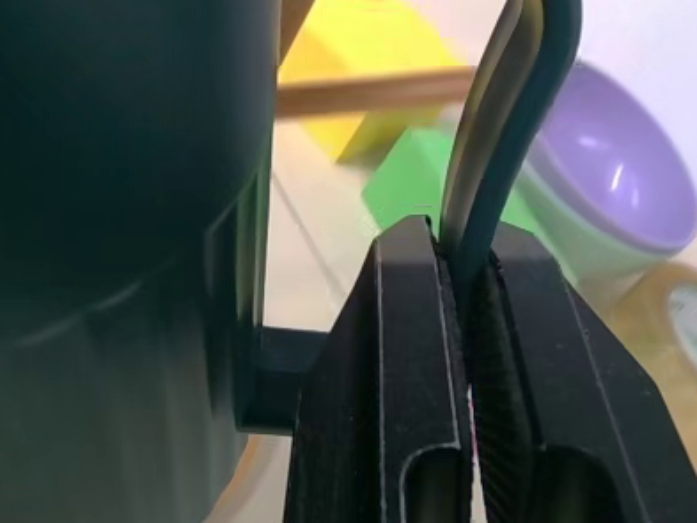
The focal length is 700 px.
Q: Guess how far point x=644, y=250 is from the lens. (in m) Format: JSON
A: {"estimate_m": 0.329}
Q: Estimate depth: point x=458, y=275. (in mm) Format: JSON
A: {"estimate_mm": 80}
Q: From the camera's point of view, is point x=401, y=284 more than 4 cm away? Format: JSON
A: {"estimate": true}
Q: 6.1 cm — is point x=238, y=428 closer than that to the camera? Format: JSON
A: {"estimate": false}
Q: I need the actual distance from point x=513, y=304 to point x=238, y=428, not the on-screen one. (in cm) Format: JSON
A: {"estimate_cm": 4.8}
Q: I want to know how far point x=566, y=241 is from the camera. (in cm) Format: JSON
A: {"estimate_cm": 32.3}
